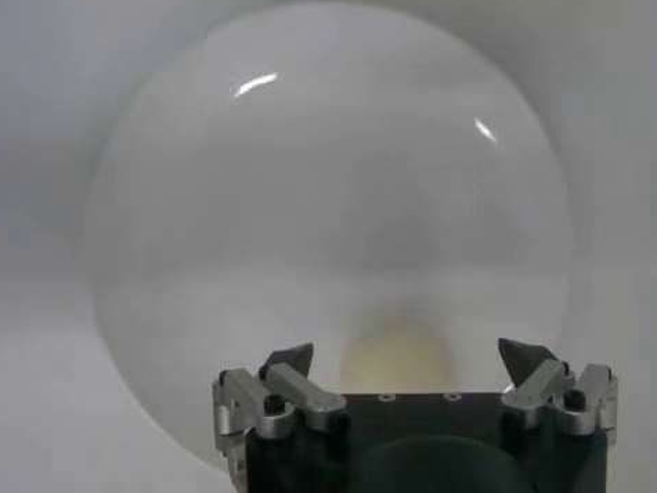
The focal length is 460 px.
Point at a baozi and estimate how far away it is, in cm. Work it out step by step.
Pixel: (394, 359)
Endpoints: (343, 351), (450, 351)
Span in pixels = 450 - 343 = 107 px
Actual span ≈ 7.6 cm
Distance = focal length * actual span / span in pixels = 460 * 7.6 / 107 = 32.7 cm
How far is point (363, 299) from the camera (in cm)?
31.7
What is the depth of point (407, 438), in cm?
14.2
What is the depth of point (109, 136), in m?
0.289
